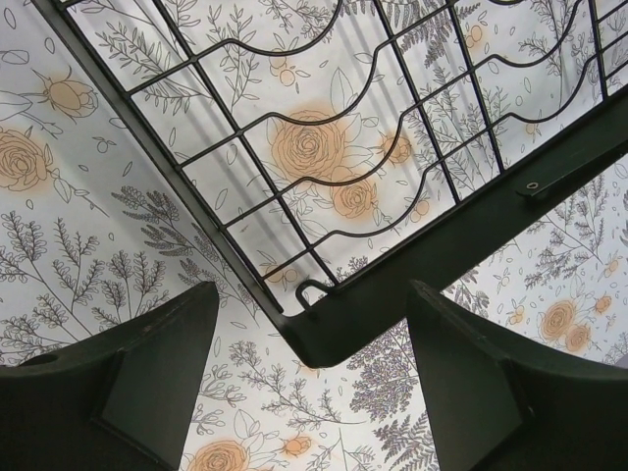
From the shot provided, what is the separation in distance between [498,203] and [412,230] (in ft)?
0.18

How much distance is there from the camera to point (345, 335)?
0.20 m

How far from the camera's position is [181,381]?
0.11 m

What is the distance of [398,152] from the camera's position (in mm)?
238

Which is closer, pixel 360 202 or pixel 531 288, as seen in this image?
pixel 360 202

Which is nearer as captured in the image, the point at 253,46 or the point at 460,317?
the point at 460,317

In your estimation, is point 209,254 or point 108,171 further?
point 209,254

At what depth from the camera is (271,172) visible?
0.705 feet

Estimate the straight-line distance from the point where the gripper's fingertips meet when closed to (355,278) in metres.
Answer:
0.09

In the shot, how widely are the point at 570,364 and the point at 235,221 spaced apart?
17.3 cm

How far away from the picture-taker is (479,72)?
239 millimetres

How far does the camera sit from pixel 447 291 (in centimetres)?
28.5

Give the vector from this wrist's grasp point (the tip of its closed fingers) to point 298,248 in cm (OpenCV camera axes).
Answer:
(-0.8, -1.4, 8.5)

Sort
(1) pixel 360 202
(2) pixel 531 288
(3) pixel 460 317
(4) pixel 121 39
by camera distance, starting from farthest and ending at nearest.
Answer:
(2) pixel 531 288 > (1) pixel 360 202 > (4) pixel 121 39 > (3) pixel 460 317

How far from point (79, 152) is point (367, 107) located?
0.498 ft

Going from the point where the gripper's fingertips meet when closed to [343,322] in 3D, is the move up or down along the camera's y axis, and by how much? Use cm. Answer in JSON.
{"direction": "down", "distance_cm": 2.5}

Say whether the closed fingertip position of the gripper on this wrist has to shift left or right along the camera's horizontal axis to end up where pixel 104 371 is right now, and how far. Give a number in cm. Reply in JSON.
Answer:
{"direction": "left", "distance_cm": 3.7}

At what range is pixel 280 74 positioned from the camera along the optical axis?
0.659 feet

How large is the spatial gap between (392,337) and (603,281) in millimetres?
218

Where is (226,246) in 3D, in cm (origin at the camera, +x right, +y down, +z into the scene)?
(-5.0, 0.4, 21.8)

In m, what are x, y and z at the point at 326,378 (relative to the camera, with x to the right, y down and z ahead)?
(0.008, 0.098, 0.272)

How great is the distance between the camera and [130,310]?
0.21 m

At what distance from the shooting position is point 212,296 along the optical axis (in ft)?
0.47

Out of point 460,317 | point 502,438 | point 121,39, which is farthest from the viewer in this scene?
point 121,39

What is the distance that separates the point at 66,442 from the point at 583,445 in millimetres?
80

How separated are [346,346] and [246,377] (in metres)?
0.09

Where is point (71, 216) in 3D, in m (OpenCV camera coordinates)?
(-0.120, -0.012, 0.188)
